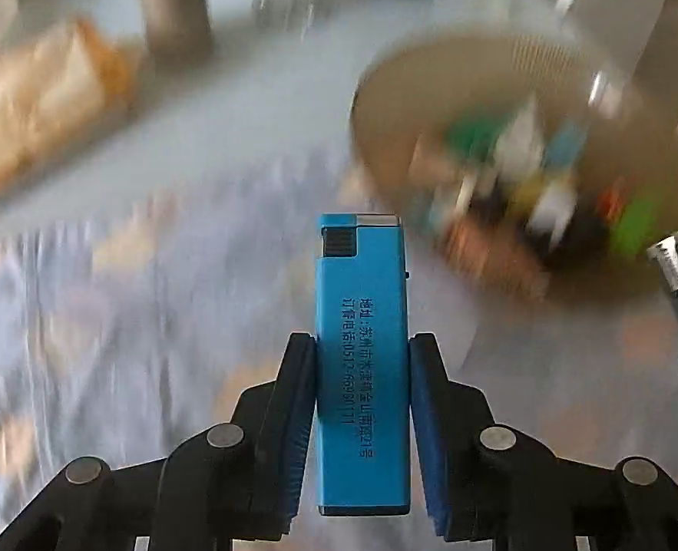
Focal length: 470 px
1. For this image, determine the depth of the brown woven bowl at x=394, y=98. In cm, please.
about 33.3 centimetres
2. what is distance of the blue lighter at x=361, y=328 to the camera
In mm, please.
about 121 millimetres
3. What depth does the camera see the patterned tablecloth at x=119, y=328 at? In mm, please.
about 285 millimetres
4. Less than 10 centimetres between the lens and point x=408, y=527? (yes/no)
no
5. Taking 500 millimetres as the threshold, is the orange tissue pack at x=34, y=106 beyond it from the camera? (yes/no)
no
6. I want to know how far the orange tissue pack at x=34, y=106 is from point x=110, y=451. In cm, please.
about 27.8 centimetres
